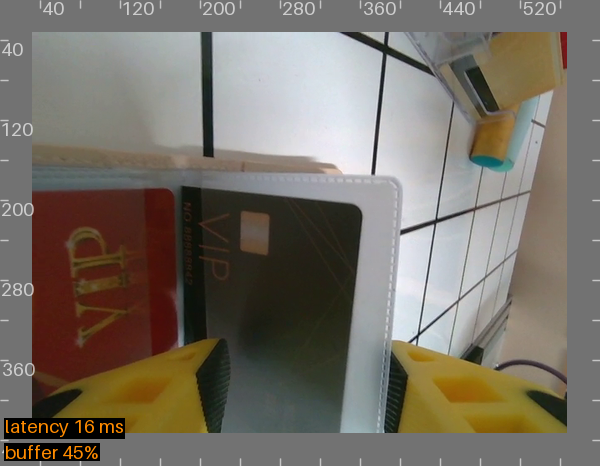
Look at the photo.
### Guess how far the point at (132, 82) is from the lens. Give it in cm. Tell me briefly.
Depth: 8.5 cm.

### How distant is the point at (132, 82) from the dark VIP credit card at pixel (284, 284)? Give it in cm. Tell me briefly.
Around 6.5 cm, point to point.

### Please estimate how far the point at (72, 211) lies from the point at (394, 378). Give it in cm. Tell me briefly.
8.3 cm

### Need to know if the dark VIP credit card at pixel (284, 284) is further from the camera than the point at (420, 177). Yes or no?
No.

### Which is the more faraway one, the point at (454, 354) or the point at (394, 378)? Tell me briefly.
It's the point at (454, 354).

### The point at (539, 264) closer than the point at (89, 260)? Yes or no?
No.

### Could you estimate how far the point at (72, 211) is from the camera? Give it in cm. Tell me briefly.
About 7.3 cm.

